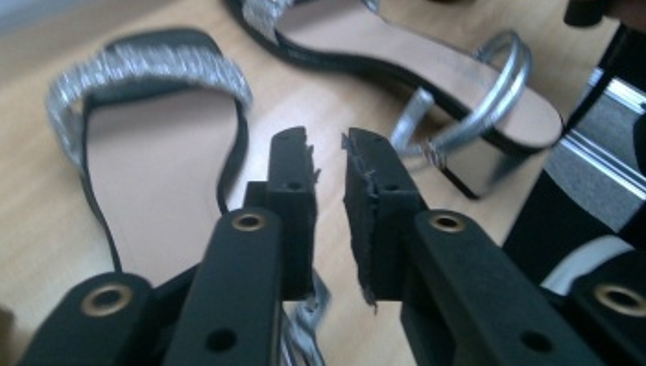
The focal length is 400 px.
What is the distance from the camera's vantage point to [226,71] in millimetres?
208

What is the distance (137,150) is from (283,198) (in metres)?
0.140

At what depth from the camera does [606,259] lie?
33.0 centimetres

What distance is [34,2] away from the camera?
23.3 cm

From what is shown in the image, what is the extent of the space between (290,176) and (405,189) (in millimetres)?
25

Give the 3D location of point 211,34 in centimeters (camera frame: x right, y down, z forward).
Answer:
(-7.7, -10.3, 26.9)

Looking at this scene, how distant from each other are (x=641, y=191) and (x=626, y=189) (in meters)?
0.050

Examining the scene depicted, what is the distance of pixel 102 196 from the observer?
17.7cm

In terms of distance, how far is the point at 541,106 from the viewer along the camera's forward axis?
229mm

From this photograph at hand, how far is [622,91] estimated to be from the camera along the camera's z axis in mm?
1370

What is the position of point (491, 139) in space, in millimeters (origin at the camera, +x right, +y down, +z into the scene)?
(89, -23, 215)

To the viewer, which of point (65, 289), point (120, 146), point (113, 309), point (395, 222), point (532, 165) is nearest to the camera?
point (113, 309)

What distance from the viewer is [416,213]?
8.5 cm

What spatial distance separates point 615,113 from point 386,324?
1.458 meters

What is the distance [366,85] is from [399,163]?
0.635 feet

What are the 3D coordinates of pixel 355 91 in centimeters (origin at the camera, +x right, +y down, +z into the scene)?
(2.2, -6.3, 27.4)

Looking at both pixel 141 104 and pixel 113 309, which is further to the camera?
pixel 141 104

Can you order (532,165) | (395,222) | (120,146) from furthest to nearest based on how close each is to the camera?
1. (532,165)
2. (120,146)
3. (395,222)

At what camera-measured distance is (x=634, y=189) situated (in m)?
1.153

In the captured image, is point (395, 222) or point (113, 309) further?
point (395, 222)

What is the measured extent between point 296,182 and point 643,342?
6.1cm

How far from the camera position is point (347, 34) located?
27.4cm

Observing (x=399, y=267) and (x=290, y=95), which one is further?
(x=290, y=95)
